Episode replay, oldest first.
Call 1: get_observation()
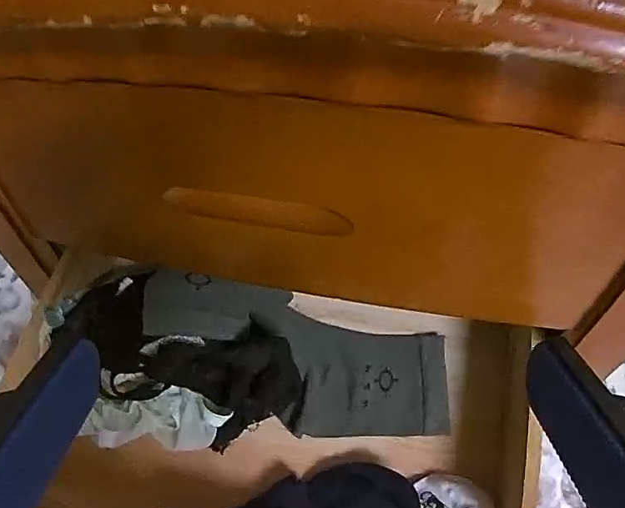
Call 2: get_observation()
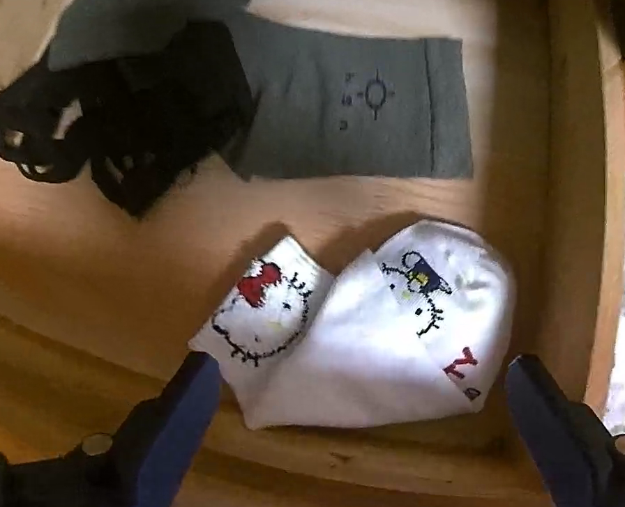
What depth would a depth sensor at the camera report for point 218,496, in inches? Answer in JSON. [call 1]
{"value_in": 13.1}
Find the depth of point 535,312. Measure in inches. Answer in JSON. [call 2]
{"value_in": 6.9}
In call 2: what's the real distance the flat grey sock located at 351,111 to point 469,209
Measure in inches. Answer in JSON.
{"value_in": 2.9}
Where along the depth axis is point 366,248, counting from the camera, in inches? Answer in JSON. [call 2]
{"value_in": 7.7}
